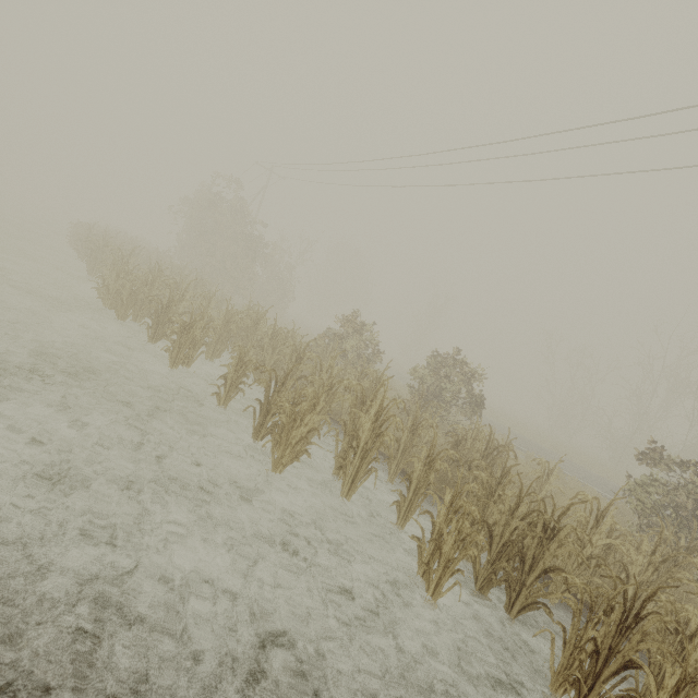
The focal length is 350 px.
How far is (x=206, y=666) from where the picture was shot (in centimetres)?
243

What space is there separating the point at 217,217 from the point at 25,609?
73.7ft

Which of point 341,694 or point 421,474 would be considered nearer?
point 341,694

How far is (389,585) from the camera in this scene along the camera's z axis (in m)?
4.04

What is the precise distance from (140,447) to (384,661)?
12.1 feet

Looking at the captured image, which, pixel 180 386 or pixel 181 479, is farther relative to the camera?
pixel 180 386

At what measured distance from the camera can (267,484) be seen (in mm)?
5004

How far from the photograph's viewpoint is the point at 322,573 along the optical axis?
378 cm

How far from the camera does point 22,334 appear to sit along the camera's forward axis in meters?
6.45

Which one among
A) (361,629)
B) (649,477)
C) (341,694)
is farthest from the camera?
(649,477)

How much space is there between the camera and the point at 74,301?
10109 mm

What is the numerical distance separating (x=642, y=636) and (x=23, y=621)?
4.96 metres

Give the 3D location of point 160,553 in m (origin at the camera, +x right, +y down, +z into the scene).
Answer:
(-1.70, 1.85, 3.16)

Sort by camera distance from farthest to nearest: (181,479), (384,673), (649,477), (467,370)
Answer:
1. (467,370)
2. (649,477)
3. (181,479)
4. (384,673)

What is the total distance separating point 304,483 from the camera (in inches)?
216

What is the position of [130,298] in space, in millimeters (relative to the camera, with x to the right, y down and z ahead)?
(-5943, -1378, 9484)

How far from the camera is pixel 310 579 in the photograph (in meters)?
3.61

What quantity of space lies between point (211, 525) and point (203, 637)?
1.24 meters

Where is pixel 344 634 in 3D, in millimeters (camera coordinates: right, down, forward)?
(-44, 2578, 3154)

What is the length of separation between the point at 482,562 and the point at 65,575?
5213 millimetres

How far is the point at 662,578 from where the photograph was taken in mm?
4613

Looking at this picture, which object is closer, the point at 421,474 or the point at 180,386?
the point at 421,474
